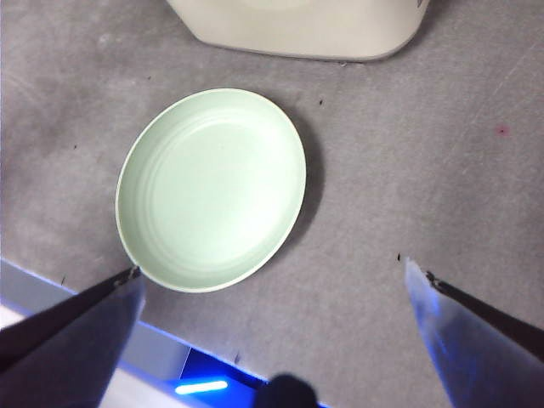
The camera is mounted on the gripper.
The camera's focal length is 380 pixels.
Current distance from fingertips to the plate near x=211, y=189?
A) 90.8 cm
B) 25.6 cm
C) 48.2 cm
Answer: B) 25.6 cm
